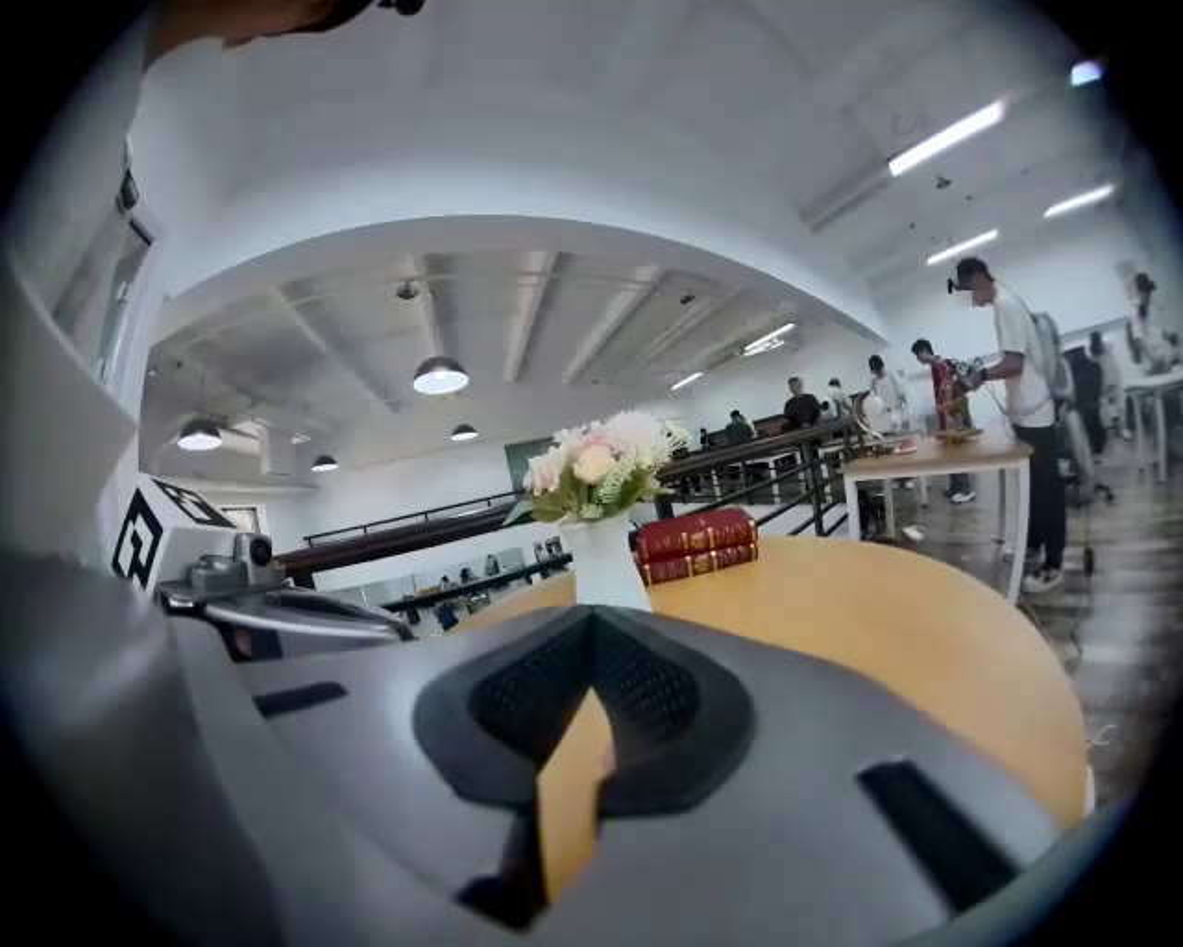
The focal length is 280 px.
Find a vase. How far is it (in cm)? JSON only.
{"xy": [605, 565], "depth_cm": 25.5}
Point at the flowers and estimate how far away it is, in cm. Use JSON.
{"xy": [601, 463], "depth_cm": 22.8}
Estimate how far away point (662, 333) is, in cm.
465.2
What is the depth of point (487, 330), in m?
3.738
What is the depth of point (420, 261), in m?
2.013
